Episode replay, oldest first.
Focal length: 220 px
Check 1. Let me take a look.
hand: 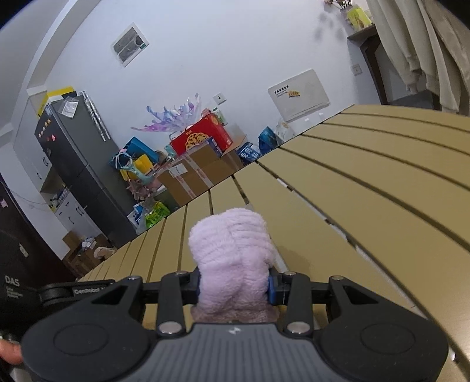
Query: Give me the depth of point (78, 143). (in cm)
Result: Estimated at 166.2 centimetres.
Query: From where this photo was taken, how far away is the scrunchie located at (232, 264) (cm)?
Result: Somewhere near 10.7 centimetres.
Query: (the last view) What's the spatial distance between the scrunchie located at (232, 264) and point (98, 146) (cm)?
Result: Just about 240.7 centimetres.
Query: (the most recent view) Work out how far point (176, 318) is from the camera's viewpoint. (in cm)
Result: It's about 6.1 centimetres away.
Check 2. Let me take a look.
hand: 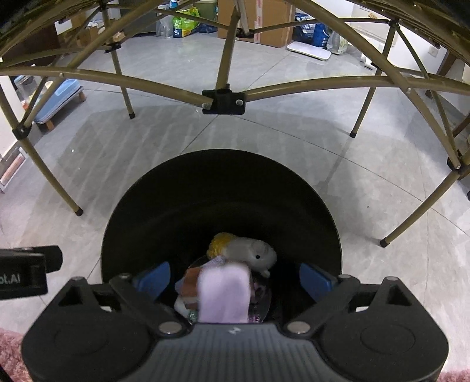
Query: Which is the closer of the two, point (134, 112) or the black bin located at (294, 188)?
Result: I'd say the black bin located at (294, 188).
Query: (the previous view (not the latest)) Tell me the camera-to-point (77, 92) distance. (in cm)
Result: Its depth is about 179.6 centimetres.
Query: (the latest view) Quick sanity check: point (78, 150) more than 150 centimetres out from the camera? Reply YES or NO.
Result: NO.
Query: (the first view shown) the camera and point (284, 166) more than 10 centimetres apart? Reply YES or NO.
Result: YES.
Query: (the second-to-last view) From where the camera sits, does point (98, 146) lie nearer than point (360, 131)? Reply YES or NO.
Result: NO.
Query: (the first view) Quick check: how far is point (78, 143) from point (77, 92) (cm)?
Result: About 83.7 centimetres.
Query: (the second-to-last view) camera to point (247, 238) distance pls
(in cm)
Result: Estimated at 12.3 centimetres.
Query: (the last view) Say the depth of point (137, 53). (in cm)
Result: About 119.7 centimetres from the camera.
